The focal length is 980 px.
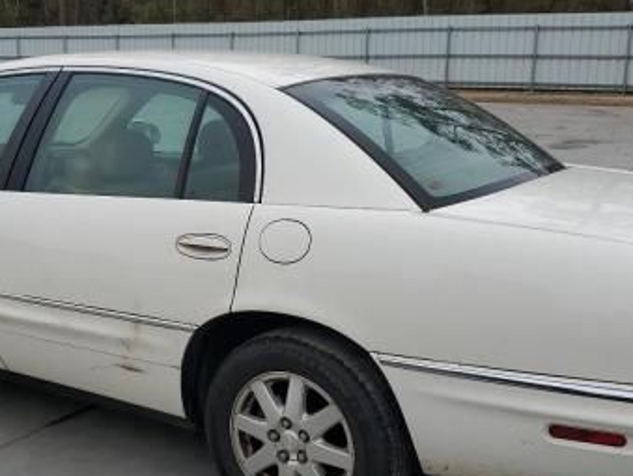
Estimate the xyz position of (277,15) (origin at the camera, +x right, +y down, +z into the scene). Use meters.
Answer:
(-1.83, -10.17, 45.59)

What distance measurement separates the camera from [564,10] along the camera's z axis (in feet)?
124

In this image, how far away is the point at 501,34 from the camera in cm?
2466

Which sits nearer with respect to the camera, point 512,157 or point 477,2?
point 512,157

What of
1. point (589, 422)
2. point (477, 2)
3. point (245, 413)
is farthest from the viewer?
point (477, 2)

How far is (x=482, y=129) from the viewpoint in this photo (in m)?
3.79

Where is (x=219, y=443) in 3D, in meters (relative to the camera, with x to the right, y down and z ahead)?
(-0.31, 0.66, 3.13)

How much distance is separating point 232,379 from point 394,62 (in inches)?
924

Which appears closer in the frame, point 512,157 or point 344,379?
point 344,379

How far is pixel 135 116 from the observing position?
3.48 metres

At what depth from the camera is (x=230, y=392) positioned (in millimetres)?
3052

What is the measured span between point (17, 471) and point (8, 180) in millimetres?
1080

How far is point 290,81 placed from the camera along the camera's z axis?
11.0 ft

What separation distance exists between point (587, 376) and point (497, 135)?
1.48 meters

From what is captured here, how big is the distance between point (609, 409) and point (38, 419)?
2.42 meters

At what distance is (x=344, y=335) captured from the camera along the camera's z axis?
2836 millimetres

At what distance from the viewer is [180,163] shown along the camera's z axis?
129 inches

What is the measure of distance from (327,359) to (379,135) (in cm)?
79

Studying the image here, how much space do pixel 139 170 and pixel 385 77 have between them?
3.53ft

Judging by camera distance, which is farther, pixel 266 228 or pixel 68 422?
pixel 68 422

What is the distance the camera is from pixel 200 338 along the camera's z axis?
3.12 metres

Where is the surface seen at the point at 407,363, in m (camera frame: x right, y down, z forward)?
(0.26, 0.35, 2.75)

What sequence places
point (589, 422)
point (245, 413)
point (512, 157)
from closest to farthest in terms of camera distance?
point (589, 422)
point (245, 413)
point (512, 157)
